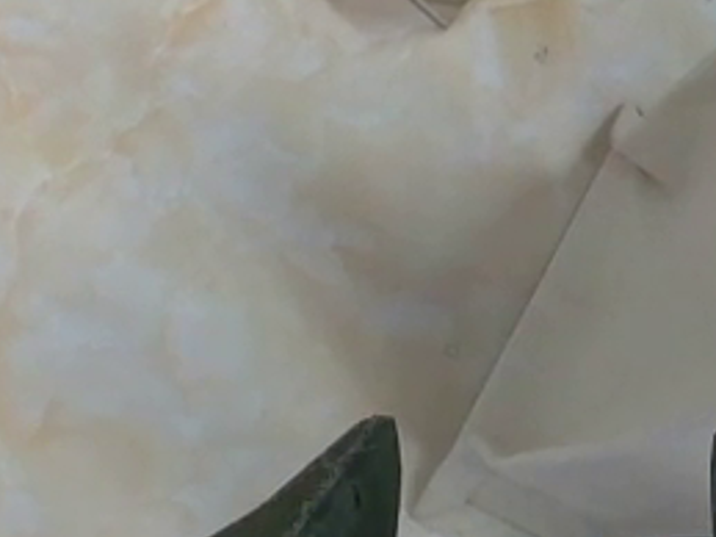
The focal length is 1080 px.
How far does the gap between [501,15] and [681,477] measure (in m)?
0.181

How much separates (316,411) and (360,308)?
3.2 cm

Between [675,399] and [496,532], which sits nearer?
[675,399]

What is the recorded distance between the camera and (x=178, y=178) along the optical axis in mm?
317

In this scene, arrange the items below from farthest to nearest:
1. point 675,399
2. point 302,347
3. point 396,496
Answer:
point 302,347 → point 675,399 → point 396,496

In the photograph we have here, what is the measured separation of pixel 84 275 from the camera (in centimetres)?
30.7

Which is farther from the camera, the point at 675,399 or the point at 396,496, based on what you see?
the point at 675,399

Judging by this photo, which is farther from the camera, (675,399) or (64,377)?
(64,377)

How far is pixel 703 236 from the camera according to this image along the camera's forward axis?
0.230 metres

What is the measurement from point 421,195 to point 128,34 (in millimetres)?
94

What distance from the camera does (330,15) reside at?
0.334m

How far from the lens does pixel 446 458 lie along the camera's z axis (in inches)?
12.14

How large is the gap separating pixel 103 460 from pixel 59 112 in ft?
0.315

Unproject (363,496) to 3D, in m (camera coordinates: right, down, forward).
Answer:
(0.001, 0.026, 0.124)

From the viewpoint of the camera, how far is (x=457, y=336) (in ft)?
1.047

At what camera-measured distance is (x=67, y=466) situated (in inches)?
11.66

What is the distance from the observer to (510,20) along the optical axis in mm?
343

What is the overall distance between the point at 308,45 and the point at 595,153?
9.4 cm

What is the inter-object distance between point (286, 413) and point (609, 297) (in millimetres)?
96

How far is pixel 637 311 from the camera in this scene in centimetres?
24.8

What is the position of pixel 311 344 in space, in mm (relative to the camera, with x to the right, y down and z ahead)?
(-12, 22, 312)

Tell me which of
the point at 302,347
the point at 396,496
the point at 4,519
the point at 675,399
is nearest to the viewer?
the point at 396,496

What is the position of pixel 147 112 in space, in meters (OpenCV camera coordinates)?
(-0.057, -0.043, 0.319)
